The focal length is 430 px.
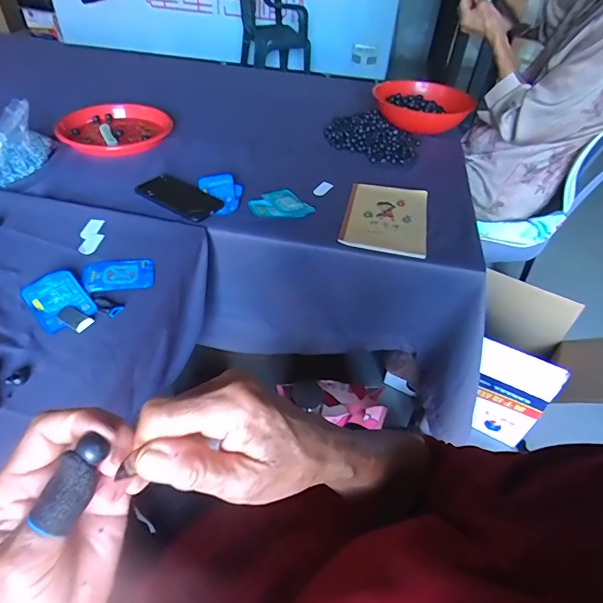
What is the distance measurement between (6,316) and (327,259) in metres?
0.471

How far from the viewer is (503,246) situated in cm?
109.5

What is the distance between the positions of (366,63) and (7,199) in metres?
2.296

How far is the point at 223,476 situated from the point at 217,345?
0.682 m

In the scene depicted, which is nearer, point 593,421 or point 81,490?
point 81,490

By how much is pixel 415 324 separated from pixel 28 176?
0.781 meters

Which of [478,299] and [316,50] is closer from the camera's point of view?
[478,299]

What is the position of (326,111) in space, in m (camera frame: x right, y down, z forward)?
(0.060, -0.455, 1.026)

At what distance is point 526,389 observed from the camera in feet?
3.033

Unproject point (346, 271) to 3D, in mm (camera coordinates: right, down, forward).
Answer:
(80, -53, 751)

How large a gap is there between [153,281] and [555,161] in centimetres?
94.5

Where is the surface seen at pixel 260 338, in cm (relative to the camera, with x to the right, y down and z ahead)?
(-8.4, 7.6, 88.4)

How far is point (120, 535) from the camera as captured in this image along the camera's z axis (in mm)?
237

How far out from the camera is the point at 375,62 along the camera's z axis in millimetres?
2443

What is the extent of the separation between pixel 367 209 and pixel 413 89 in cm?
47.8

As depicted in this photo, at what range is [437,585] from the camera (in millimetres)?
214

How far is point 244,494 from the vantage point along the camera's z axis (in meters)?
0.216

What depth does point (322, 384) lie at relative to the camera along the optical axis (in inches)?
36.80

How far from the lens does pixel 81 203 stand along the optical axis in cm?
72.9

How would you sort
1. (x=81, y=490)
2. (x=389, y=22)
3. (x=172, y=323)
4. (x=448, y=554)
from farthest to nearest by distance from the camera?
(x=389, y=22), (x=172, y=323), (x=448, y=554), (x=81, y=490)

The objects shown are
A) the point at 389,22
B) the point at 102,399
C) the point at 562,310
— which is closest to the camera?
the point at 102,399

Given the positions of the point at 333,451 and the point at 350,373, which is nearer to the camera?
the point at 333,451

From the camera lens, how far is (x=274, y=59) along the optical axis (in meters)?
2.376
